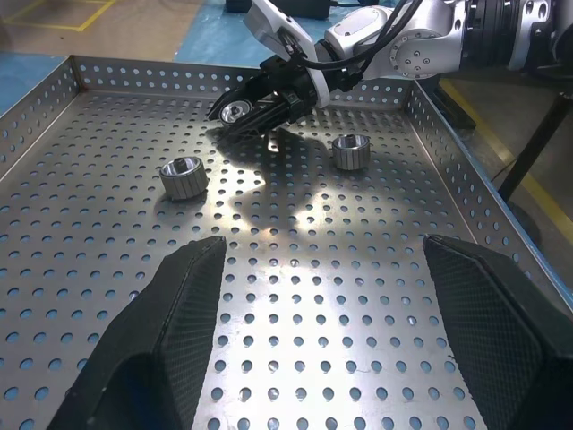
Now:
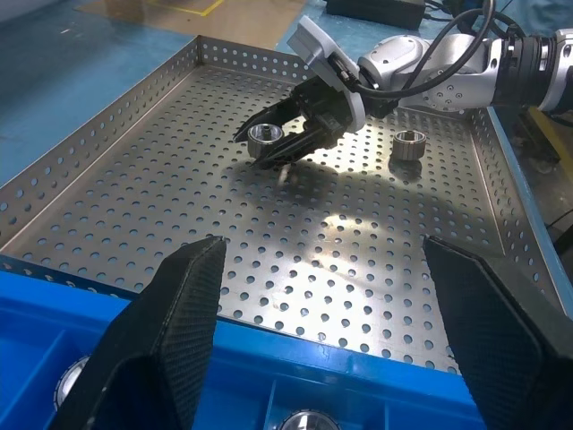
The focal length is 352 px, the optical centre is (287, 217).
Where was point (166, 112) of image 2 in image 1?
[42, 162]
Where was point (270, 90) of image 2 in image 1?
[176, 110]
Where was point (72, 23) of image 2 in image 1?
out of view
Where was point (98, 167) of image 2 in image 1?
out of view
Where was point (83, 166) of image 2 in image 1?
out of view
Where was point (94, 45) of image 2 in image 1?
out of view
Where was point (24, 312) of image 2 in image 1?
out of view
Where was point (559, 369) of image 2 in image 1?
on the gripper
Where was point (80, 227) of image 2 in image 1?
out of view
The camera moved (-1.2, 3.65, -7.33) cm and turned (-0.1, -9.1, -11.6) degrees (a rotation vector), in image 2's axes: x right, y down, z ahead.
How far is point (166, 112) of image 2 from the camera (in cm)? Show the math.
Match in image 1: (42, 162)
Lens distortion: too large to triangulate
Estimated depth ≈ 41.5 cm
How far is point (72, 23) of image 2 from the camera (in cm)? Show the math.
Match in image 1: out of view, so can't triangulate
Estimated depth ≈ 55.9 cm
